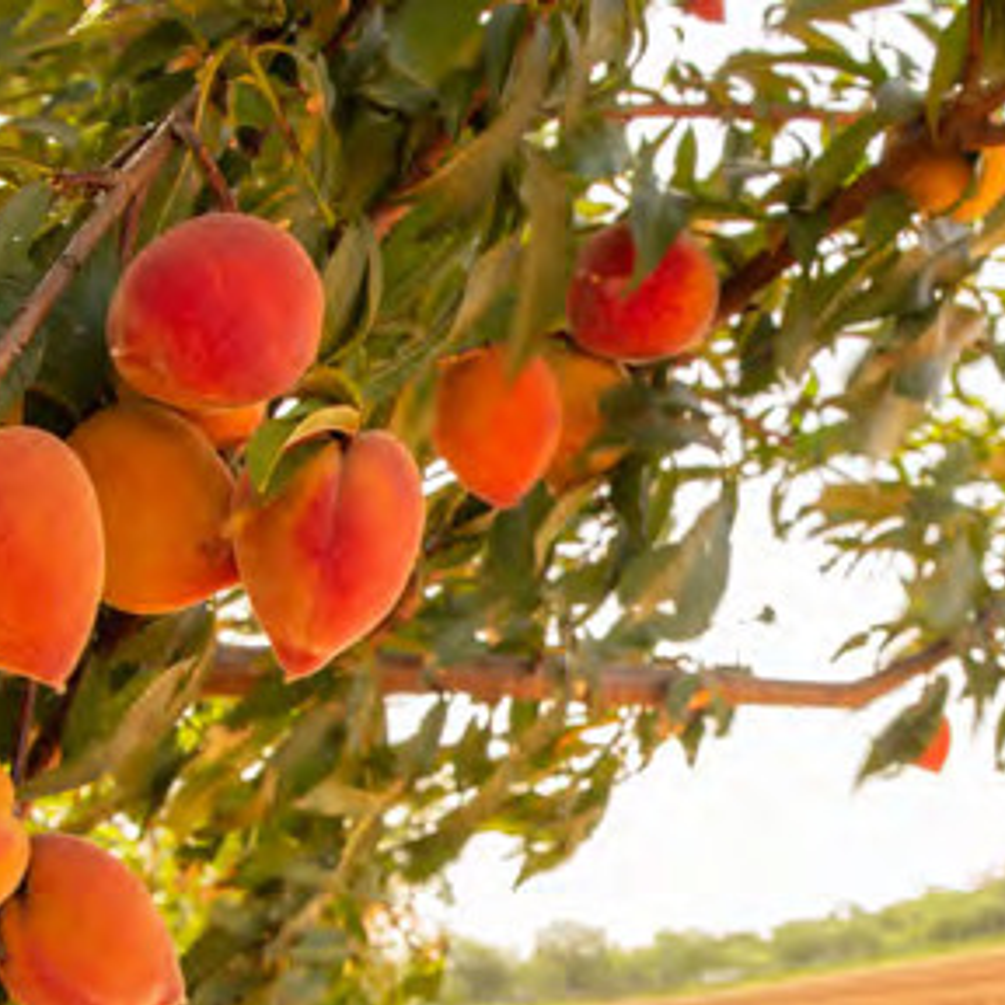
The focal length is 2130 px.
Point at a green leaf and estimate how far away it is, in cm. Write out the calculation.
Pixel: (542, 263)
Opposite edges: (528, 361), (549, 165)
Size in pixels = √((549 - 528)² + (361 - 165)²) = 197 px
Actual size ≈ 7.9 cm
Depth = focal length · actual size / size in pixels = 2130 · 7.9 / 197 = 85.4 cm
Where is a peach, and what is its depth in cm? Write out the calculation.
Pixel: (12, 553)
Opposite edges: (5, 427), (19, 671)
Size in pixels = √((19 - 5)² + (671 - 427)²) = 244 px
Actual size ≈ 7.1 cm
Depth = focal length · actual size / size in pixels = 2130 · 7.1 / 244 = 62.0 cm
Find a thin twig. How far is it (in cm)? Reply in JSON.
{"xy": [8, 350], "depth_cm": 61.6}
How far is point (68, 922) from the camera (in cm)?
69.9
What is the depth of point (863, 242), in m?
1.015
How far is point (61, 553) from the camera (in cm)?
61.9
